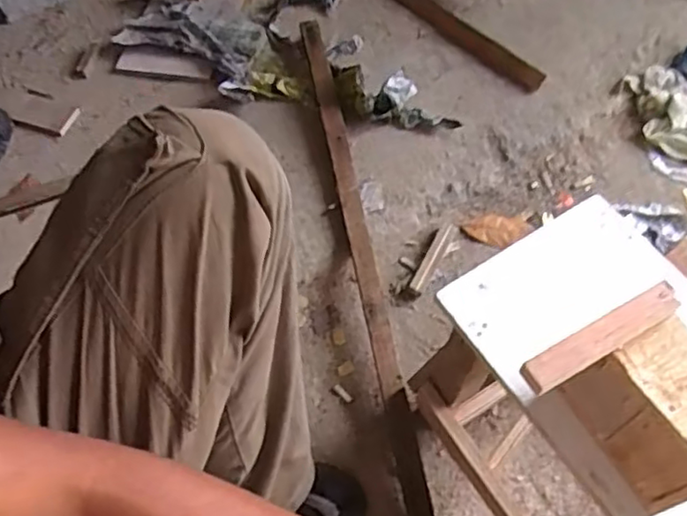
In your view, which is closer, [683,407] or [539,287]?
[683,407]

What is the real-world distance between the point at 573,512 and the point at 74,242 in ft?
2.23

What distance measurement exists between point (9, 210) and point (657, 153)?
1.04 meters

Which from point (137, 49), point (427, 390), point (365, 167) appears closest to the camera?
point (427, 390)

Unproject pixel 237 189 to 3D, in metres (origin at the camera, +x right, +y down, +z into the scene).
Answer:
(-0.061, -0.040, 0.378)

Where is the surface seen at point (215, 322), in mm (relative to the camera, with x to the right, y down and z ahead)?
(-78, 40, 393)

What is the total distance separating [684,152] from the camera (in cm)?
107.0

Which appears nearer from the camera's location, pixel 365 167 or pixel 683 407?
pixel 683 407

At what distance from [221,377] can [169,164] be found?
0.464 feet

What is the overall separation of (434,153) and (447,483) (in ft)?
1.67

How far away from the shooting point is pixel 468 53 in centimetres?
117.9

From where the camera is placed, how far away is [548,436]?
1.883 ft

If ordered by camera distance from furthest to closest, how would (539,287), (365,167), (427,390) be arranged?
(365,167) → (427,390) → (539,287)

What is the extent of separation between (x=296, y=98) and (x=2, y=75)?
530 millimetres

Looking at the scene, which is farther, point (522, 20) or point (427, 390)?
point (522, 20)

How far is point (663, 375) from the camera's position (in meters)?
0.47

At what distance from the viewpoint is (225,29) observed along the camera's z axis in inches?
46.36

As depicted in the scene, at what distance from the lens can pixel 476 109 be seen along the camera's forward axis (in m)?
1.11

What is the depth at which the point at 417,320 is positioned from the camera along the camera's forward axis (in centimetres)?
92.4

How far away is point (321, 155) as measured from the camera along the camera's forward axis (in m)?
1.02

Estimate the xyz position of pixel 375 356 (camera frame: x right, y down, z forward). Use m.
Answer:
(0.043, 0.132, 0.858)

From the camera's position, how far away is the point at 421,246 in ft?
3.26

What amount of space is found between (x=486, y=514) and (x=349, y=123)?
633mm
